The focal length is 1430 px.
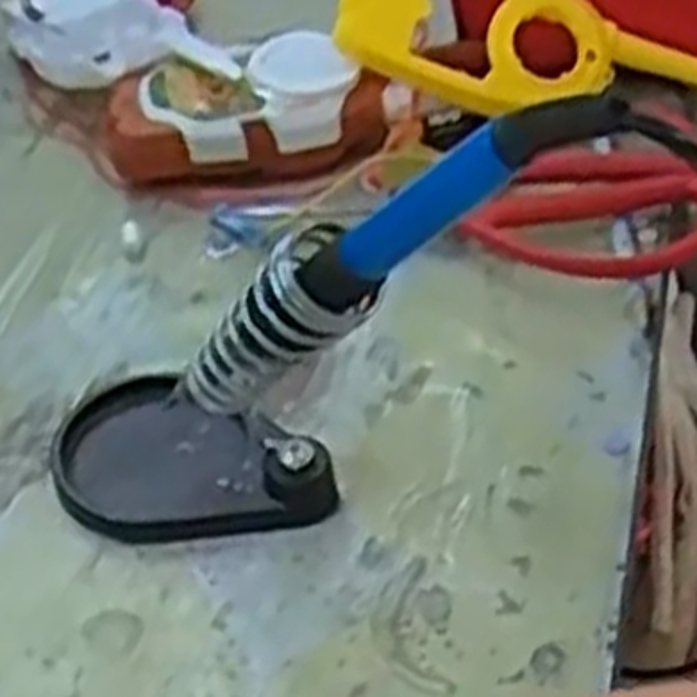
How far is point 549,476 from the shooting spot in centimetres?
46.1

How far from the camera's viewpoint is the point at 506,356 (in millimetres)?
498

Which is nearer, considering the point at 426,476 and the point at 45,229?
the point at 426,476

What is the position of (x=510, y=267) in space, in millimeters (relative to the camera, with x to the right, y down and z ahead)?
(59, -30, 529)

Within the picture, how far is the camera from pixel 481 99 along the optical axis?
57.7 centimetres

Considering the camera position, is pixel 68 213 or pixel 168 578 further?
pixel 68 213

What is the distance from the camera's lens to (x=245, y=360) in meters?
0.44

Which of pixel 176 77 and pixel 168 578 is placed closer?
pixel 168 578

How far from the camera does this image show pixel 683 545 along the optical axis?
25.41 inches

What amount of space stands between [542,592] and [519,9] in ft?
0.88

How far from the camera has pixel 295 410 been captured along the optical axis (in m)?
0.49

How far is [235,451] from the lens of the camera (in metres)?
0.47

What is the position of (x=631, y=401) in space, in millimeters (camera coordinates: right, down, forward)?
(95, 18, 475)

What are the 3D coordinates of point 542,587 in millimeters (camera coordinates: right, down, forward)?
(59, 72, 428)

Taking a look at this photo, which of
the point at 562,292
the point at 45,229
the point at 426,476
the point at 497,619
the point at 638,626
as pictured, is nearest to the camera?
the point at 497,619

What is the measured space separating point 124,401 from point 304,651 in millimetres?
121

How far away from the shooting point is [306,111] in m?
0.57

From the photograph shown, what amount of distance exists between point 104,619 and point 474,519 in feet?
0.39

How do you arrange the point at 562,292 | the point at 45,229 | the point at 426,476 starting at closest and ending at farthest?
1. the point at 426,476
2. the point at 562,292
3. the point at 45,229

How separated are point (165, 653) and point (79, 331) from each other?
15.5 centimetres

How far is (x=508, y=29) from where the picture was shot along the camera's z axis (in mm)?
584

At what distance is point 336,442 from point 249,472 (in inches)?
1.42

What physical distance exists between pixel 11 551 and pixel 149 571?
0.05 metres
